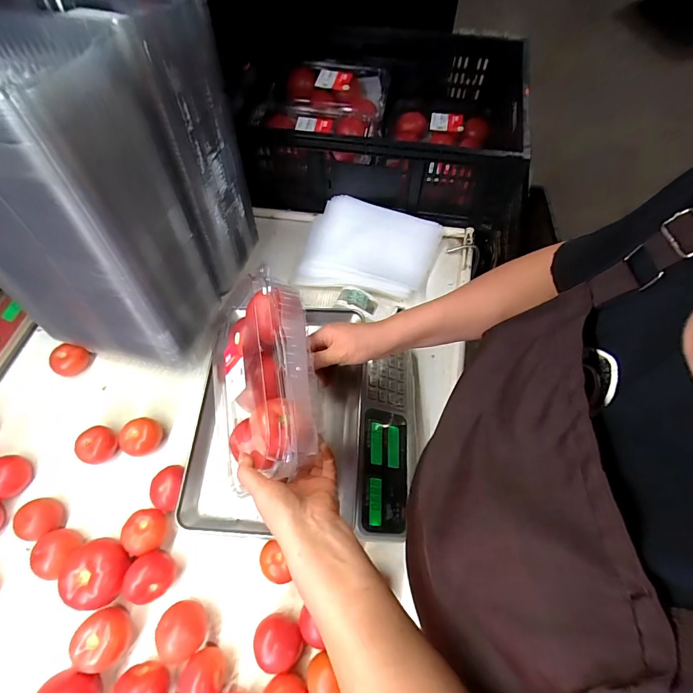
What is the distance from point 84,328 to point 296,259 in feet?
1.32

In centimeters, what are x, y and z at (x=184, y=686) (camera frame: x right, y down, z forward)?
(-21.3, 44.6, 50.7)

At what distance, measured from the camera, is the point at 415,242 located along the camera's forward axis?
32.81 inches

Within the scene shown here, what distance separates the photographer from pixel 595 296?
28.0 centimetres

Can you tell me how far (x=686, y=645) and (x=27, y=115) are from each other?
55.5 cm

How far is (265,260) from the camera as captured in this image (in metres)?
0.81

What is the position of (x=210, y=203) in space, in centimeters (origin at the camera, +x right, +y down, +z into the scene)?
(-22.9, -24.2, 65.2)

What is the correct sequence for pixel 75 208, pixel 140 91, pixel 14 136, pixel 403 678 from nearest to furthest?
pixel 403 678
pixel 14 136
pixel 75 208
pixel 140 91

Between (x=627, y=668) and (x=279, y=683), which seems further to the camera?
(x=279, y=683)

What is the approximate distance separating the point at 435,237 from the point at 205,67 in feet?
1.68

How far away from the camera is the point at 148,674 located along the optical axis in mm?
513

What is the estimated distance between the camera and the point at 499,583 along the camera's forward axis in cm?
22.8

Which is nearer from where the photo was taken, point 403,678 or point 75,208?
point 403,678

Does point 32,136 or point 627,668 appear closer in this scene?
point 627,668

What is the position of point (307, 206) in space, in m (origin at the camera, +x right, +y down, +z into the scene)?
(-0.093, -0.339, 0.934)

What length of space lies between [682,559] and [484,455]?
14.5 cm

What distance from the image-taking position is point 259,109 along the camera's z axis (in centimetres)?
88.0

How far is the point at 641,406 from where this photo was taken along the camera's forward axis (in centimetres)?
20.5

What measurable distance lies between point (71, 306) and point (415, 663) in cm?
61.8

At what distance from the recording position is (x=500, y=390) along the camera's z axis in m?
0.33

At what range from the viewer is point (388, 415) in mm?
627

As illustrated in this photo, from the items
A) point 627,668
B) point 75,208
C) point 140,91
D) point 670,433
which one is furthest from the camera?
point 140,91

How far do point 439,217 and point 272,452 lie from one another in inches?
26.00
